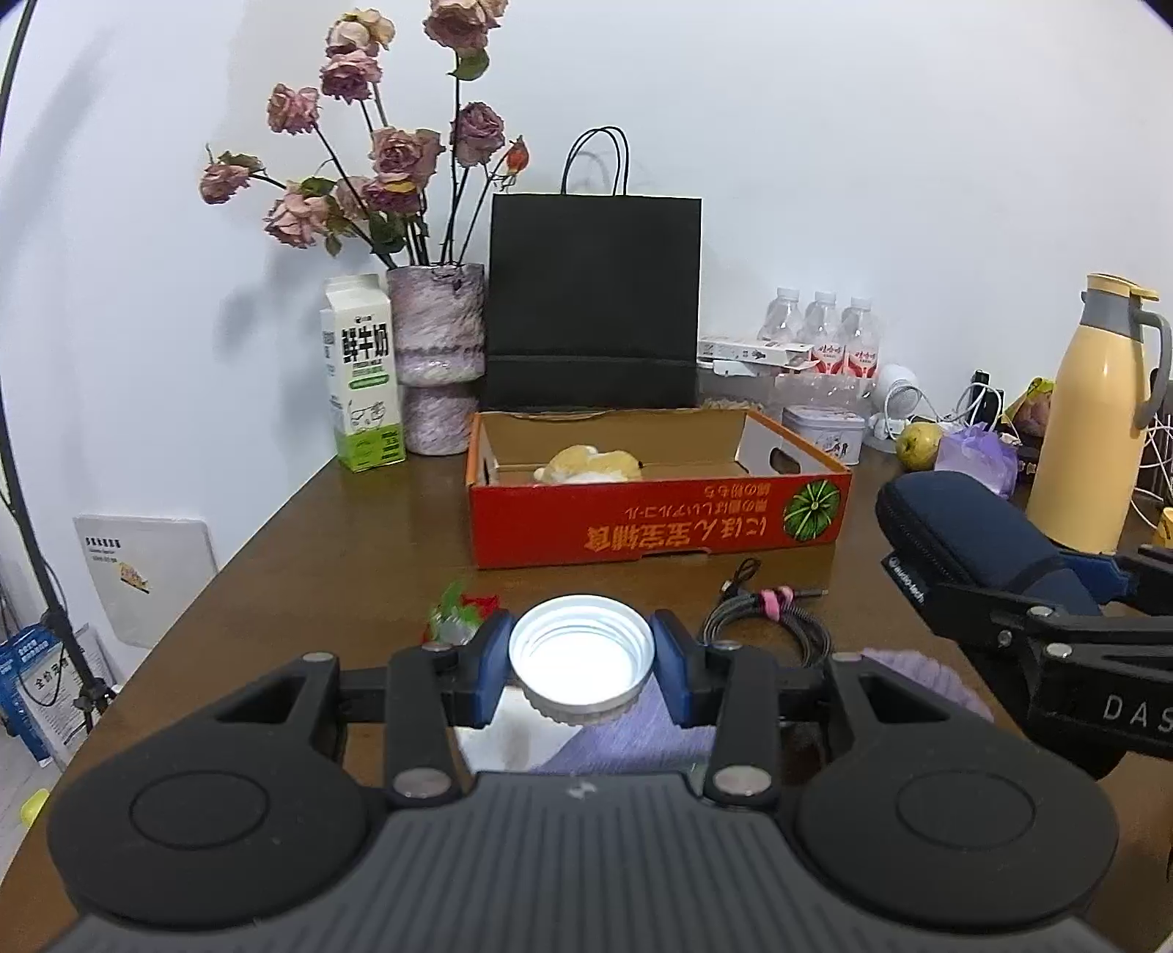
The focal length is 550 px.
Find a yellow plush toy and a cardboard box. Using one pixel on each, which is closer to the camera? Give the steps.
Yellow plush toy: pixel (576, 465), depth ~ 51.0 cm
Cardboard box: pixel (731, 481), depth ~ 42.5 cm
Comparison: 42.5 < 51.0
Closer to the camera: cardboard box
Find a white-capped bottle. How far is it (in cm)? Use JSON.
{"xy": [861, 325], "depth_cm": 72.4}
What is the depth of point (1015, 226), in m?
0.68
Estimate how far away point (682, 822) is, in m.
0.05
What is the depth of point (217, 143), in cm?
59.4
